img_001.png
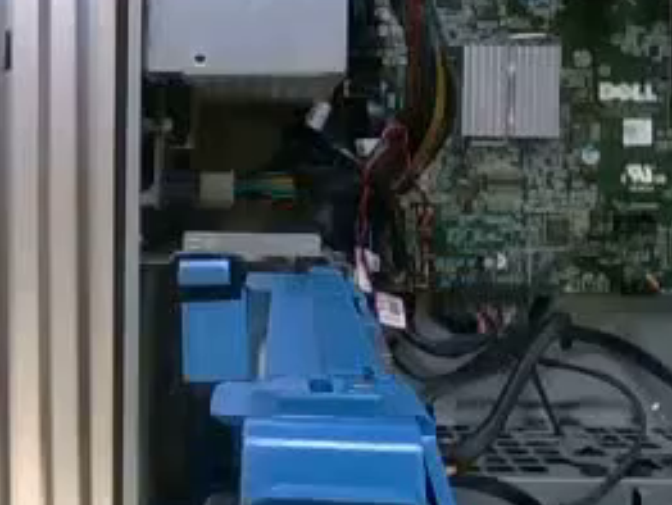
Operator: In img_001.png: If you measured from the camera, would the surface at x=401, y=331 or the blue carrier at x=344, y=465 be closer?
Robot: the blue carrier at x=344, y=465
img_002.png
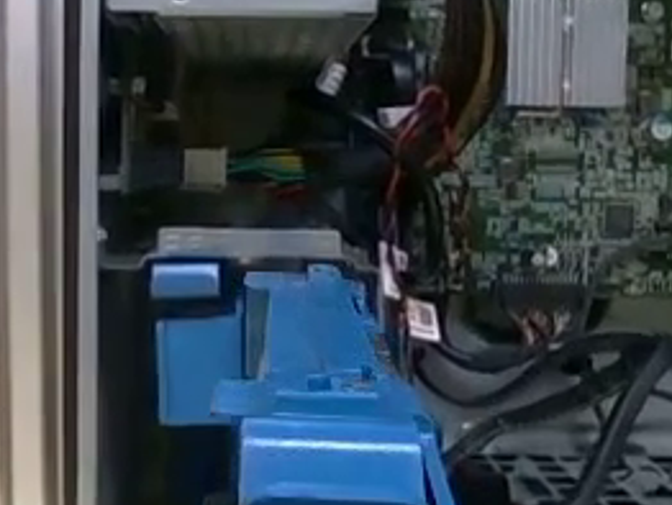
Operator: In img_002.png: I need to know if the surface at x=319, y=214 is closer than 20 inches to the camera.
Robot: yes
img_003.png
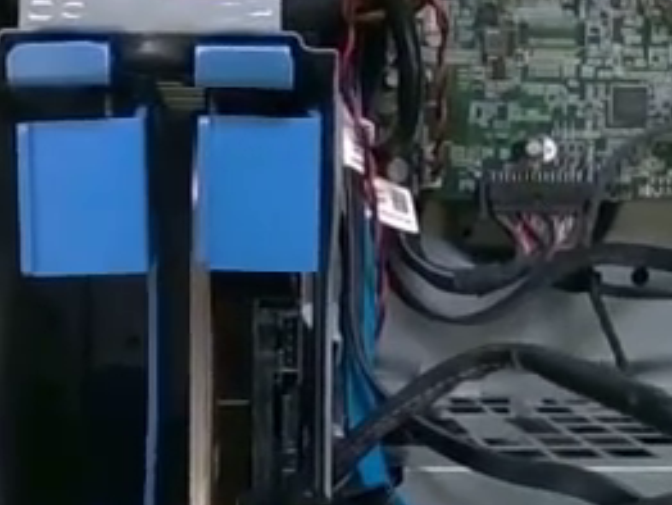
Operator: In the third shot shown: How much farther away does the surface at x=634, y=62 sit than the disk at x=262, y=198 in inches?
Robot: roughly 5.9 inches
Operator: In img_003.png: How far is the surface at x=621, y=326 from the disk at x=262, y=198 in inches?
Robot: roughly 7.8 inches
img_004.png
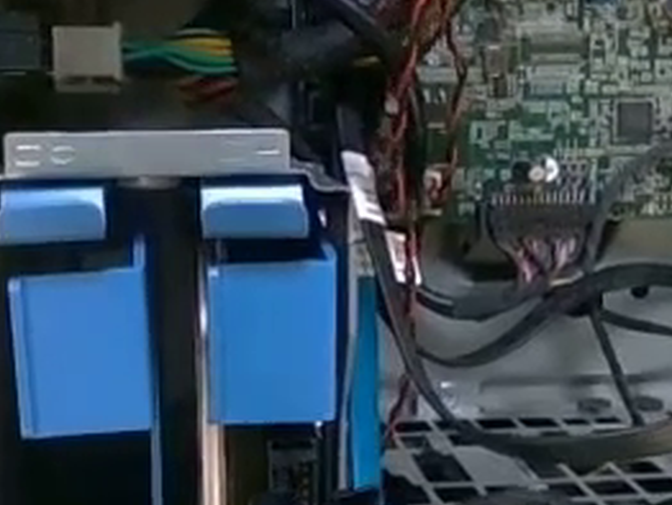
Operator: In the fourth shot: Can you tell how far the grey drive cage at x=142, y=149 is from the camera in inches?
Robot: roughly 6.1 inches
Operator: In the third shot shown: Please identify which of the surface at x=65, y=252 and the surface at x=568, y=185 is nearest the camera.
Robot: the surface at x=65, y=252
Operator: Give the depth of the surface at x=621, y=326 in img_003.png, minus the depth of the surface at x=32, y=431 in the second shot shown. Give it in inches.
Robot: -2.0 inches
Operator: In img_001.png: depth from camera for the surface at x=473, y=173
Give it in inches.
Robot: roughly 18.4 inches
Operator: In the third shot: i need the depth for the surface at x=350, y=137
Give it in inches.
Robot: roughly 10.1 inches
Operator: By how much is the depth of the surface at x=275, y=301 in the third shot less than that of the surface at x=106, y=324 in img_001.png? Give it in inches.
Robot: 11.4 inches
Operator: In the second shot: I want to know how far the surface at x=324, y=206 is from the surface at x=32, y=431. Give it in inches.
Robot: roughly 6.0 inches
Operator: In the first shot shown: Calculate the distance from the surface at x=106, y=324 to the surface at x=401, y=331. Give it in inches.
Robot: roughly 5.3 inches
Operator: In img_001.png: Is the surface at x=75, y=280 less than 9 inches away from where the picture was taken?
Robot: no
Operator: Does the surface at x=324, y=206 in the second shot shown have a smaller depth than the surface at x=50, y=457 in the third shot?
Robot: no
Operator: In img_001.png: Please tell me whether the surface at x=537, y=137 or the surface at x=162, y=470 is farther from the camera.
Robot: the surface at x=537, y=137
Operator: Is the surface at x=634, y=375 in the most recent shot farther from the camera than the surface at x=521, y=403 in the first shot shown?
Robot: no
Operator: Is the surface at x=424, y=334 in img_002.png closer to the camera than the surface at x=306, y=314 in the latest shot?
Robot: no
